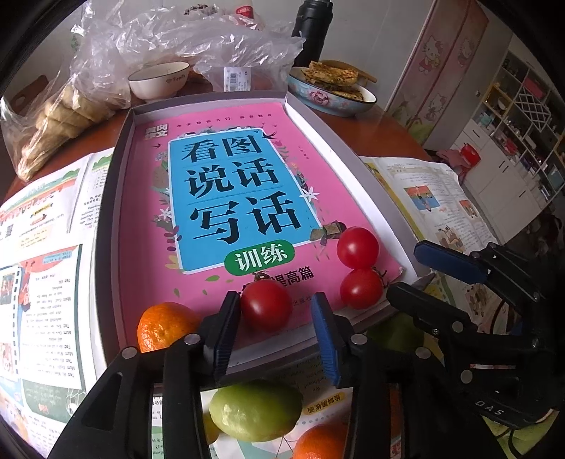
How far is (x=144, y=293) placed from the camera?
12.4 centimetres

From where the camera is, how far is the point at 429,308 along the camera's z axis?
9.5 cm

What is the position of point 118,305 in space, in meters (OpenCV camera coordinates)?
(-0.106, 0.042, 0.111)

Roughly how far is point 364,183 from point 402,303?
0.128 meters

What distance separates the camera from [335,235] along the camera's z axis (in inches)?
7.00

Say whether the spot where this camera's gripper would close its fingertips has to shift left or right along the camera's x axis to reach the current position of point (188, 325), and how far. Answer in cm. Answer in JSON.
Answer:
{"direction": "left", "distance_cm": 4.3}

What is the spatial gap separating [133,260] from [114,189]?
6.9 cm

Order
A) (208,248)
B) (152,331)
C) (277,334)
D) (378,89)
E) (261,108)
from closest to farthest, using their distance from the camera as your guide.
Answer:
(152,331) → (277,334) → (208,248) → (261,108) → (378,89)

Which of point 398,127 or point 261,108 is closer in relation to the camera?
point 261,108

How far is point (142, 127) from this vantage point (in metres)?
0.216

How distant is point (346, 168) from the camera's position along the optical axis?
21.3cm

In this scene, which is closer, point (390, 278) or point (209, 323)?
point (209, 323)

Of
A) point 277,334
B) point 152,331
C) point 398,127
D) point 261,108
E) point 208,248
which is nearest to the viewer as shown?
point 152,331

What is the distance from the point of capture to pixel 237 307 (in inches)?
4.32

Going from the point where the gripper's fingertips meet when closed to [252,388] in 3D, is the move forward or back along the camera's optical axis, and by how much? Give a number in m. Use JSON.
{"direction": "back", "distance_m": 0.040}

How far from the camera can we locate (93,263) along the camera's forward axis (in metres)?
0.134

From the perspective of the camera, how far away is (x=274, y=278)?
0.149 m

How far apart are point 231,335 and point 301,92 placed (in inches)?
14.86

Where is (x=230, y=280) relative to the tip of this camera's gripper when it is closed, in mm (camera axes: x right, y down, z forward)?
(-32, -9, 12)

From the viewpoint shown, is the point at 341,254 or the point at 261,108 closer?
the point at 341,254

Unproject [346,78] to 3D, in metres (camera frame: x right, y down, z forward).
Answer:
(0.125, -0.298, 0.303)

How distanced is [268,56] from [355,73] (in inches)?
8.97

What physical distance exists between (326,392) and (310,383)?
0.014m

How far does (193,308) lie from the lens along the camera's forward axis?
0.128m

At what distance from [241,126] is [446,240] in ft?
1.001

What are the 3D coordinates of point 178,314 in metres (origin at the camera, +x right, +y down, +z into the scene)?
(-0.049, 0.036, 0.095)

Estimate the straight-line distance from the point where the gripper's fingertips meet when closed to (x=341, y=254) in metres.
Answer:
0.057
